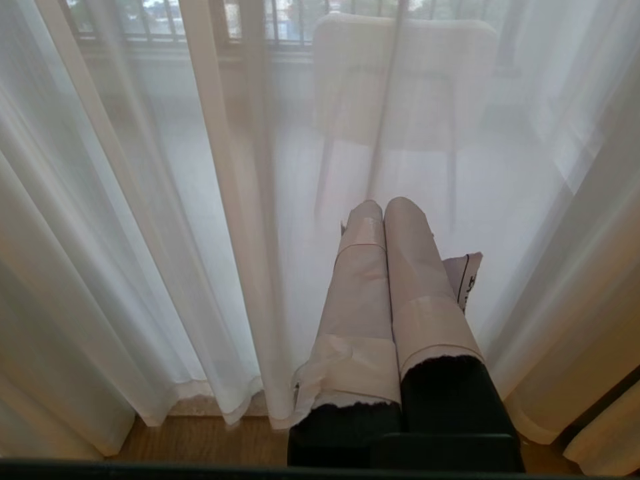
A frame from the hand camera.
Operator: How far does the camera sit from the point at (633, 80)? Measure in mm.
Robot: ~513 mm
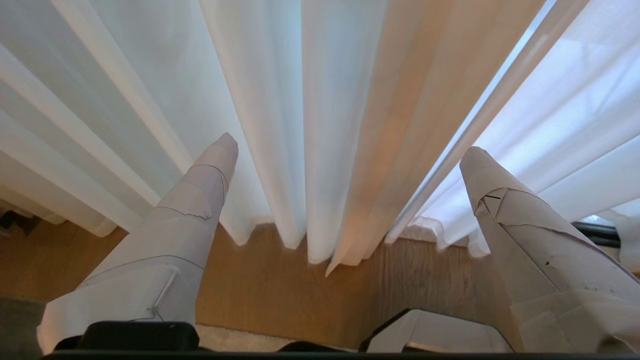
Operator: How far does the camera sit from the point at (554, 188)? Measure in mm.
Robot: ~762 mm
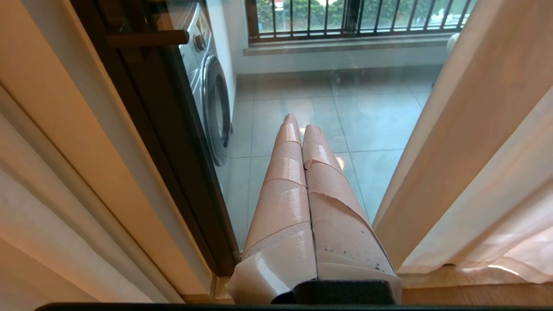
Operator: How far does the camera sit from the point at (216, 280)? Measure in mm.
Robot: ~1140 mm
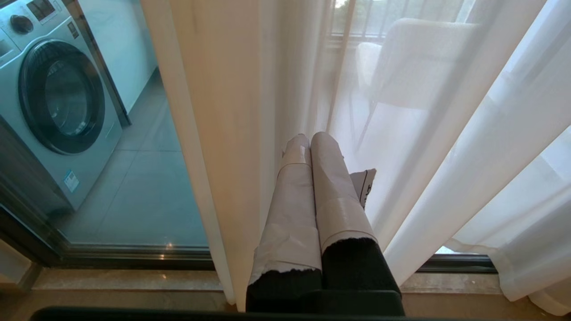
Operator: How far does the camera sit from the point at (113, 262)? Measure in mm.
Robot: ~911 mm
